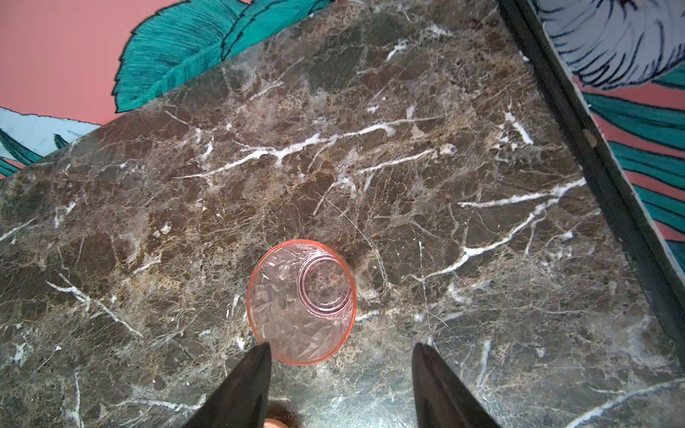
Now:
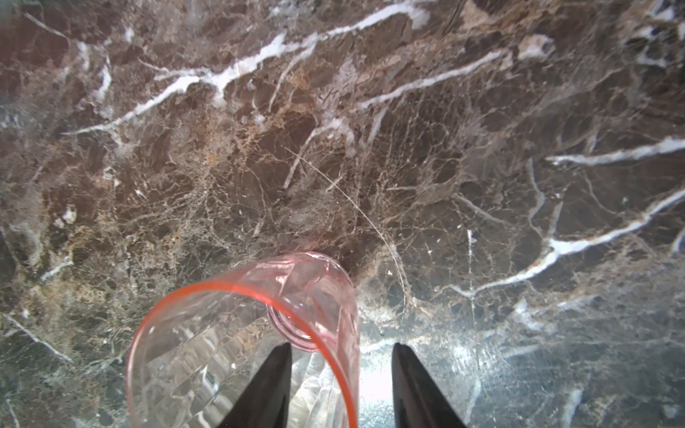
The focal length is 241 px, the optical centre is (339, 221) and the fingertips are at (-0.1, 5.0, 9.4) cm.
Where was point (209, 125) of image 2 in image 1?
[271, 177]
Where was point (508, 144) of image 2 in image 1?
[438, 195]
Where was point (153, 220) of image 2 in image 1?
[225, 233]
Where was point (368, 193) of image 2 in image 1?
[362, 219]
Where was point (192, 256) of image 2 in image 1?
[249, 257]
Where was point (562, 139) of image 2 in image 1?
[464, 194]
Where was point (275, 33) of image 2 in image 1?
[314, 132]
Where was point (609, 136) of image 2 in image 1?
[487, 193]
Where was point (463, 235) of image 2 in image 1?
[417, 244]
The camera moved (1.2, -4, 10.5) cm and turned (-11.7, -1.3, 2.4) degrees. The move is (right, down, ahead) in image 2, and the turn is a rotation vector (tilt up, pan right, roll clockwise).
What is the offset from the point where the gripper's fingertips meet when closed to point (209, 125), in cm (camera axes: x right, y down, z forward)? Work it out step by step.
In image 1: (271, 177)
Lens distortion: small
Without the rotation = (271, 177) rotated by (11.7, 1.3, -2.4) degrees = (270, 127)
Parallax in x = 270 - 209 = 61 px
Pixels from centre = 270 - 339 = -69 px
Depth = (focal length * move right - pixels from centre * move ahead) / parallax = (241 * 1.2 - (-69) * 10.5) / 61 = (289.2 - (-724.5)) / 61 = 1013.7 / 61 = 16.6 cm
Right of the camera: about -8.9 cm
Down from the camera: about -6.2 cm
Offset = (right, down, depth) - fingertips = (-8.9, -6.2, 16.6) - (-0.1, 5.0, 9.4) = (-8.8, -11.2, 7.2) cm
Would the fingertips close on that exact spot? no
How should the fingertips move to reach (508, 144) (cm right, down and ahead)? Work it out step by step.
In image 1: (438, 195)
Lens distortion: small
Without the rotation = (438, 195) rotated by (11.7, 1.3, -2.4) degrees = (447, 138)
Parallax in x = 447 - 508 = -61 px
Pixels from centre = 447 - 339 = 108 px
Depth = (focal length * move right - pixels from centre * move ahead) / parallax = (241 * 1.2 - 108 * 10.5) / (-61) = (289.2 - 1134) / (-61) = -844.8 / (-61) = 13.8 cm
Right of the camera: about 9.7 cm
Down from the camera: about -4.1 cm
Offset = (right, down, depth) - fingertips = (9.7, -4.1, 13.8) - (-0.1, 5.0, 9.4) = (9.8, -9.1, 4.4) cm
Would the fingertips close on that exact spot? no
